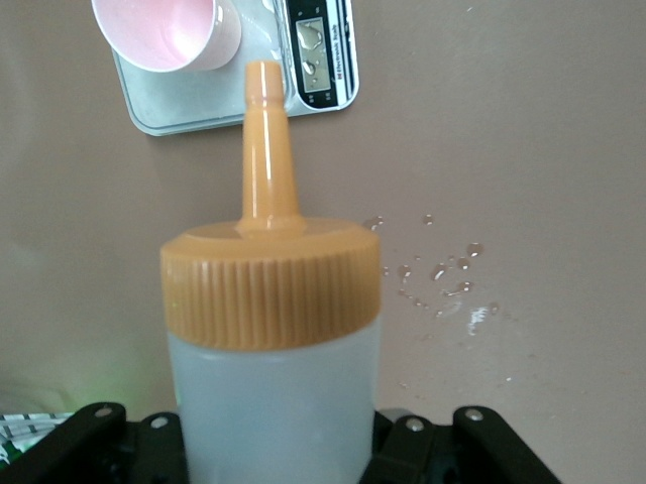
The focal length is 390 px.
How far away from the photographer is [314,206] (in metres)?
0.385

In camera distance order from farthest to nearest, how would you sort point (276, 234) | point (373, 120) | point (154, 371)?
point (154, 371), point (373, 120), point (276, 234)

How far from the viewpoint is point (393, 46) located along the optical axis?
0.333m

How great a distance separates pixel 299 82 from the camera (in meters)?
0.328

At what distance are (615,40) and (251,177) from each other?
0.313m

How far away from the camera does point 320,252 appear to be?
252 millimetres

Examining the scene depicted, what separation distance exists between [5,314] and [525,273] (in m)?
0.596

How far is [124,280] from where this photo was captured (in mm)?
438

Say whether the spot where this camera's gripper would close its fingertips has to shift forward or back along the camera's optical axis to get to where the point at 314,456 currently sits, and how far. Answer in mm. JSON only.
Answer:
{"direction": "back", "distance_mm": 86}

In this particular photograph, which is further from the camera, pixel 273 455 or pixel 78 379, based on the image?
pixel 78 379

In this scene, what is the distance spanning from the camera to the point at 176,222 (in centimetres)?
40.8

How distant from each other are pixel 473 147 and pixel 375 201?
0.100m

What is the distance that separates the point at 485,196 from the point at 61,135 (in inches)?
16.65

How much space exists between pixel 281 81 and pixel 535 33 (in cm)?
21.2

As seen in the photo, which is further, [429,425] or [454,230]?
[454,230]

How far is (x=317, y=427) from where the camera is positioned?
7.7 centimetres

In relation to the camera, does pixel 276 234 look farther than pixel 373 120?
No

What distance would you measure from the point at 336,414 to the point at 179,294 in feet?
0.131

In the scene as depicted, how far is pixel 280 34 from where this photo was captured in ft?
1.021

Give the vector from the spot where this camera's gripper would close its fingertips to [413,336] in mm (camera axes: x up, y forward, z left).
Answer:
(-39, 252, -104)

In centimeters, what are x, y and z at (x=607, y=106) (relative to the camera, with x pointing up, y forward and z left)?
(11.6, 32.7, -23.8)

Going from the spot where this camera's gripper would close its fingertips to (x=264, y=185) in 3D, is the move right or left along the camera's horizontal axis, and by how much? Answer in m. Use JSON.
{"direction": "left", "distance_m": 0.037}

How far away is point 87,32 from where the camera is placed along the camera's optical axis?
358mm

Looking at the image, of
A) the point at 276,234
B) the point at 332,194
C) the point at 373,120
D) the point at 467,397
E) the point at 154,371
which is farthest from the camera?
the point at 154,371

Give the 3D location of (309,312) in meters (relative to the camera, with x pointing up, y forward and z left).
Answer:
(-0.013, 0.074, 0.003)

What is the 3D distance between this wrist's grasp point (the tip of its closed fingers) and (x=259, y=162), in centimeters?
22.9

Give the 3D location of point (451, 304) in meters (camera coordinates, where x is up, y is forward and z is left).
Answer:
(-0.062, 0.399, -0.129)
